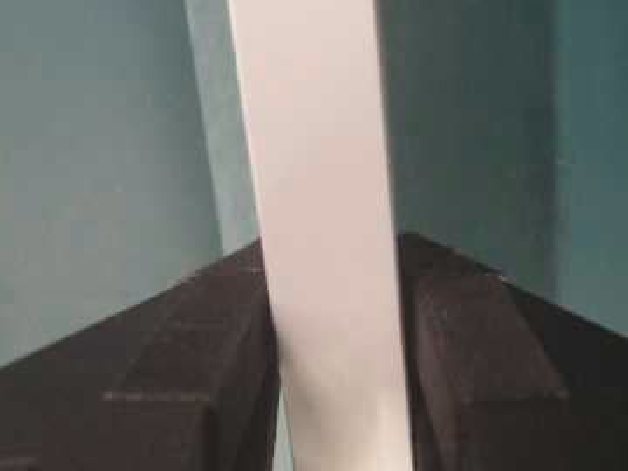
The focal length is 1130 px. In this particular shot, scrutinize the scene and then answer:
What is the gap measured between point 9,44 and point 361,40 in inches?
4.19

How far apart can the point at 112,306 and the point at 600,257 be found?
0.324 feet

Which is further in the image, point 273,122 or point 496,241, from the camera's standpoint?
point 496,241

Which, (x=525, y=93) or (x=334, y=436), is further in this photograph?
(x=525, y=93)

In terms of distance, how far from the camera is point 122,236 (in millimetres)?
223

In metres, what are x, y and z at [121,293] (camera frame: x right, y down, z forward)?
(-0.039, 0.012, 0.229)

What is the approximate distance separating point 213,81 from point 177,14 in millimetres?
14

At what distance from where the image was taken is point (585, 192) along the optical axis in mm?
219

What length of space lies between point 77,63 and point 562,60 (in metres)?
0.088

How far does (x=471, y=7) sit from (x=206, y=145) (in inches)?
2.19

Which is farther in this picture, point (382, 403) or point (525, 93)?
point (525, 93)

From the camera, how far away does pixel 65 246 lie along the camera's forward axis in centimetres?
22.4

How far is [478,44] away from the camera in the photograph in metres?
0.205

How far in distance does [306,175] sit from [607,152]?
10.8 cm

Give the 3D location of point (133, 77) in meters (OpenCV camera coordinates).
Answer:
(-0.033, -0.029, 0.208)

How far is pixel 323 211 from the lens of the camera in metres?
0.125

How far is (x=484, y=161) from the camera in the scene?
0.708 feet

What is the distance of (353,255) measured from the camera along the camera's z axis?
127 millimetres

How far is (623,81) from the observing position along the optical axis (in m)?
0.208

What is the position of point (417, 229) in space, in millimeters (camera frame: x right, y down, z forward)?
(20, -1, 223)

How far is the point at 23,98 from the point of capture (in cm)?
20.9
